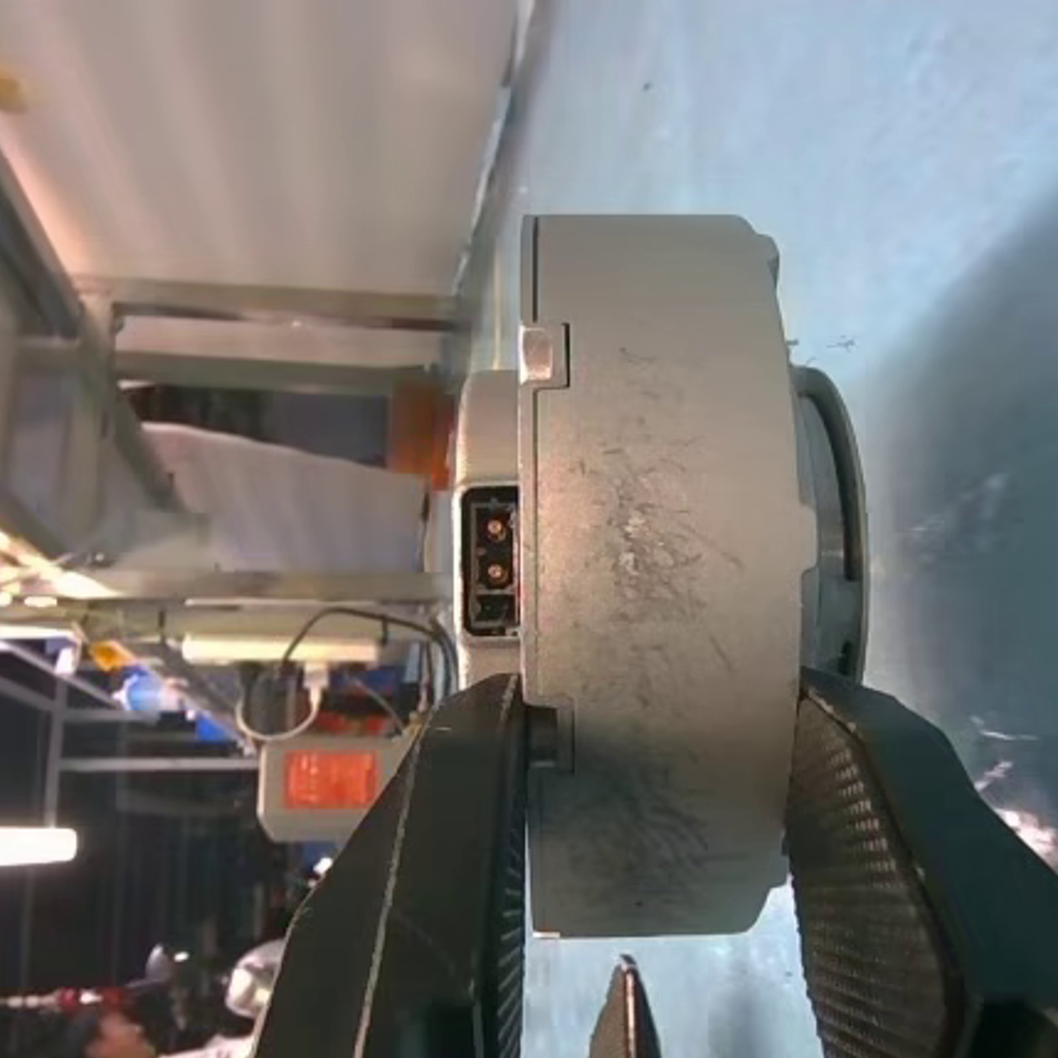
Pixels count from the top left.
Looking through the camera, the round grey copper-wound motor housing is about 0.091 m away.
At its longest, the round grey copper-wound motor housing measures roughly 0.078 m.
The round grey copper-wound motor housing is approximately 0.045 m in width.
